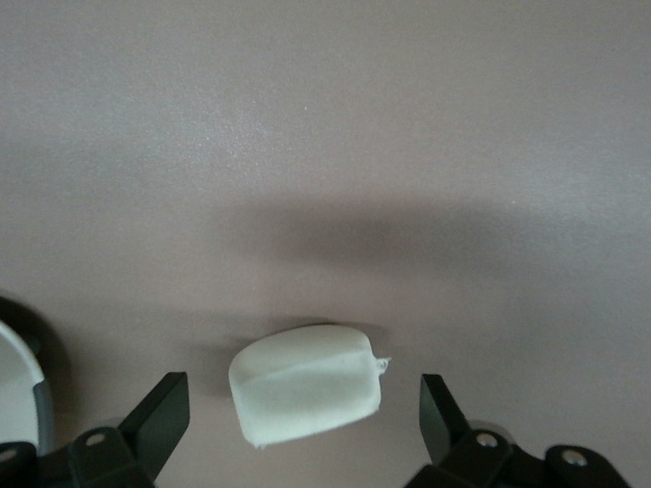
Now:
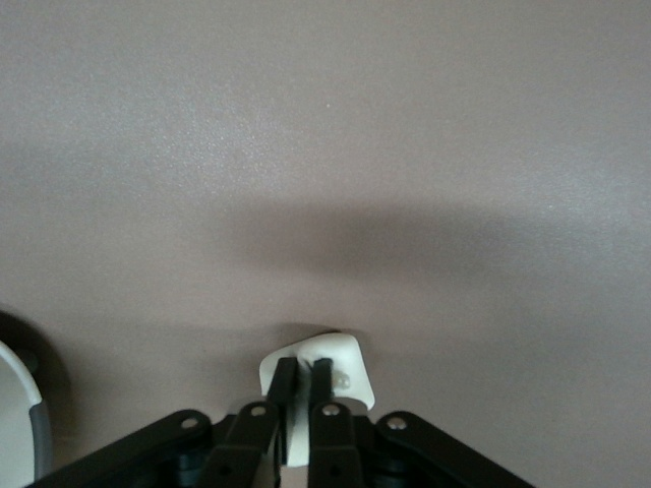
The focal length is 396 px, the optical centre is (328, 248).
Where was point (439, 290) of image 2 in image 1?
[411, 280]
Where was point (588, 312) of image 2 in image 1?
[550, 301]
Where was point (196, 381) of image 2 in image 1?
[186, 363]
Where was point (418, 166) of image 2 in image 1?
[390, 164]
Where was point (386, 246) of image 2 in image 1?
[360, 239]
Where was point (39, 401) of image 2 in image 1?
[41, 380]
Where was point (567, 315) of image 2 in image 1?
[530, 304]
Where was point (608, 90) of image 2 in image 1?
[568, 94]
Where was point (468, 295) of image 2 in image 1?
[437, 284]
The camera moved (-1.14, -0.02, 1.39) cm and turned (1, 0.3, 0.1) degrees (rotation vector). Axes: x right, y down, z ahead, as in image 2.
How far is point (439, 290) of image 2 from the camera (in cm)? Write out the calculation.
Match in image 1: (411, 280)
Lens distortion: small
With the camera's turn undone = (411, 280) rotated by (-1, -0.3, -0.1) degrees = (409, 287)
Parallax in x = 409 - 439 = -30 px
Pixels from centre = 409 - 328 = 81 px
Depth = (focal length · move right - pixels from centre · move ahead) / parallax = (396 · (-1.14) - 81 · 1.39) / (-30) = (-451.44 - 112.59) / (-30) = -564.03 / (-30) = 18.8 cm
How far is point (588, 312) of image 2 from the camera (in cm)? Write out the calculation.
Match in image 1: (550, 301)
Lens distortion: small
With the camera's turn undone = (550, 301) rotated by (-1, -0.3, -0.1) degrees = (548, 308)
Parallax in x = 548 - 588 = -40 px
Pixels from centre = 548 - 328 = 220 px
Depth = (focal length · move right - pixels from centre · move ahead) / parallax = (396 · (-1.14) - 220 · 1.39) / (-40) = (-451.44 - 305.8) / (-40) = -757.24 / (-40) = 18.9 cm
